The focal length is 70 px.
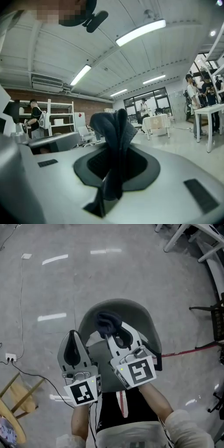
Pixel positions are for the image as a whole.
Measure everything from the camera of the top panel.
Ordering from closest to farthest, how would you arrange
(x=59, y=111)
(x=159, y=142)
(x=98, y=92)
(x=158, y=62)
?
(x=159, y=142), (x=158, y=62), (x=59, y=111), (x=98, y=92)

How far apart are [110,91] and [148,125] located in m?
3.04

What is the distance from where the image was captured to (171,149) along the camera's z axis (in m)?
1.06

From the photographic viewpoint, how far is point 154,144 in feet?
5.24

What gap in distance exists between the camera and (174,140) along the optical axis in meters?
1.35

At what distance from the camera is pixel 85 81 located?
2938 mm

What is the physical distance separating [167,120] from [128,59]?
249.9 centimetres

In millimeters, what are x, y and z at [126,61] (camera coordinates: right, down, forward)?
(530, -1873, 2044)

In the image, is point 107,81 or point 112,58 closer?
point 112,58

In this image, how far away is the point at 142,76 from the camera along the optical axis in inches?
111.61

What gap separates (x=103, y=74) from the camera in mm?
2619

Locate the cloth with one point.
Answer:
(114,124)

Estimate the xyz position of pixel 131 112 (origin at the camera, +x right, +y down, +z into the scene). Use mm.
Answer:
(1580, 55, 5062)

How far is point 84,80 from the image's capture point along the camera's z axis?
2792mm

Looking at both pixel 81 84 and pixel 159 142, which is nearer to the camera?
pixel 159 142

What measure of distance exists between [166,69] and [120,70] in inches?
85.23

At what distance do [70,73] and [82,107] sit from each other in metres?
2.05

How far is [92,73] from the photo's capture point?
245.2 centimetres
